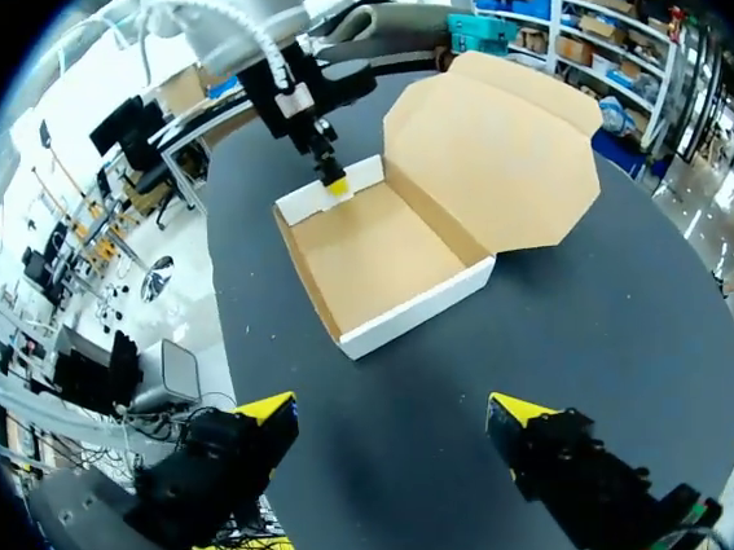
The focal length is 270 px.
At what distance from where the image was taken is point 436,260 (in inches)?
10.55

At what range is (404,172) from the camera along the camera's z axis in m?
0.295

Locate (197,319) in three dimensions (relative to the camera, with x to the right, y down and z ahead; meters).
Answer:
(-0.922, 0.219, 1.251)

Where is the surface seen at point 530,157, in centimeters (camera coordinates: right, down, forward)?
(13.4, -10.3, 18.4)

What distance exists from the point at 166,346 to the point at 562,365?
117.4 centimetres

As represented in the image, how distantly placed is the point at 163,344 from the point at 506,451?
1.141 meters

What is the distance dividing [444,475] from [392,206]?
0.940 feet

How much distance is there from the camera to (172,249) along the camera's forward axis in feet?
5.428

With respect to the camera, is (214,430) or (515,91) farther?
(515,91)

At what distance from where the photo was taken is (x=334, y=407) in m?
0.206

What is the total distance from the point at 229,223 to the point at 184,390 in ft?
2.754

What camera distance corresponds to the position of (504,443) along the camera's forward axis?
80mm

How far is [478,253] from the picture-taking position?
230mm

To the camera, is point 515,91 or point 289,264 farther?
point 289,264

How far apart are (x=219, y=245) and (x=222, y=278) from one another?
6.7 cm

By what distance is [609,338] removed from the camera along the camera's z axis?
0.187 m

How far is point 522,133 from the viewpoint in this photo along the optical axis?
0.190 meters

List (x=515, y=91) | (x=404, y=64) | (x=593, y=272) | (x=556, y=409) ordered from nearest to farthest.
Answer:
(x=556, y=409), (x=515, y=91), (x=593, y=272), (x=404, y=64)

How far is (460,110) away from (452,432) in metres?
0.311

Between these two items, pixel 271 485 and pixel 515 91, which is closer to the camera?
pixel 271 485

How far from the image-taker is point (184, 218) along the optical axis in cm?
183.3

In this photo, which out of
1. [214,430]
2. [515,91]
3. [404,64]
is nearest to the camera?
[214,430]

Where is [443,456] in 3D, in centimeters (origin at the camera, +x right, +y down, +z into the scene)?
(5.7, 13.9, 16.9)
